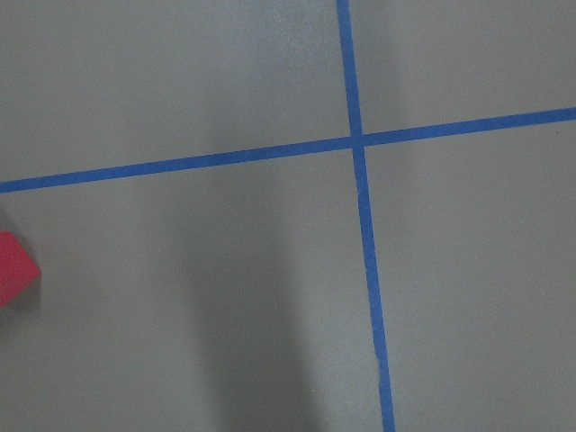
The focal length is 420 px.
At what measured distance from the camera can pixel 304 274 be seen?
361 mm

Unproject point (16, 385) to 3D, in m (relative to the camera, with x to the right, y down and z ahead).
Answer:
(-0.254, 0.161, 0.387)

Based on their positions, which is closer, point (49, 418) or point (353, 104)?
point (353, 104)

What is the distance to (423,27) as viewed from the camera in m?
0.34

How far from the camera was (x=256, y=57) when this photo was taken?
0.36m

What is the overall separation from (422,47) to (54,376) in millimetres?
440

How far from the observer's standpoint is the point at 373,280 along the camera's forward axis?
0.36m

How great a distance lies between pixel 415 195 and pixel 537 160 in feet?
0.34

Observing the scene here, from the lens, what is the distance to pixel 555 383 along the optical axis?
346 mm

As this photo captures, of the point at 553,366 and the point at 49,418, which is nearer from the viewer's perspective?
the point at 553,366

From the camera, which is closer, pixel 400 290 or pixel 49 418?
pixel 400 290

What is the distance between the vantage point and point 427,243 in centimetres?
35.1

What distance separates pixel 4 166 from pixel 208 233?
0.20 metres

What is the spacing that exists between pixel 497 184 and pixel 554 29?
13.3 cm

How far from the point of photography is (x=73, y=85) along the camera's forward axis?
372mm

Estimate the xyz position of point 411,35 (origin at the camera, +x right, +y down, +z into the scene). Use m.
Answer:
(0.103, -0.149, 0.346)

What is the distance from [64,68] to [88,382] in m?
0.29

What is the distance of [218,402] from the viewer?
1.220ft

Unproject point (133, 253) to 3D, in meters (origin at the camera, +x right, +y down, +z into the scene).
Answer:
(-0.139, 0.035, 0.373)

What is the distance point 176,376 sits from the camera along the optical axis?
0.37 m

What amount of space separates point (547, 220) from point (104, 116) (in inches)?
15.36
